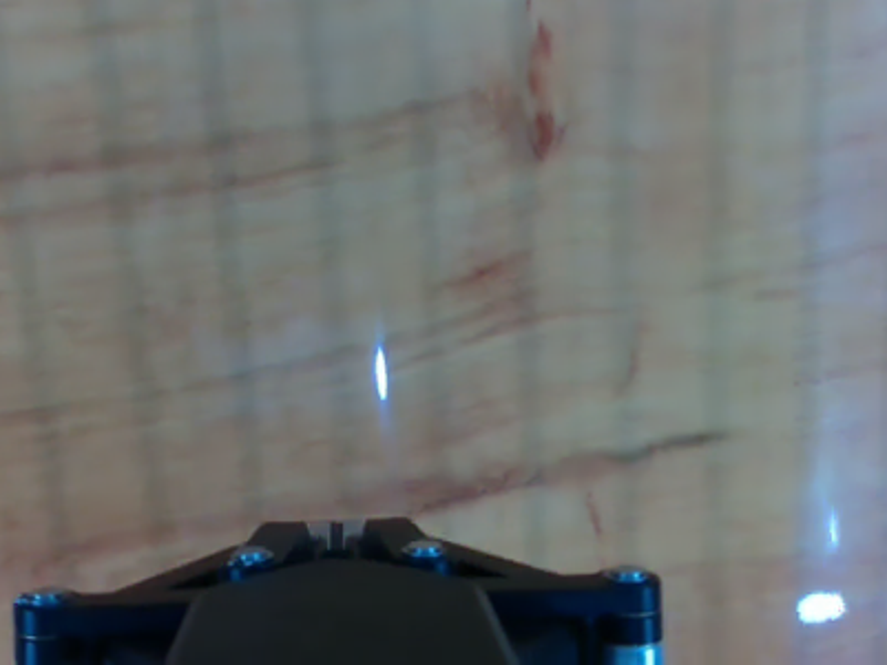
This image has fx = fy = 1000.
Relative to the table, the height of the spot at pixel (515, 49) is 0 cm.
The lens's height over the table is 40 cm.
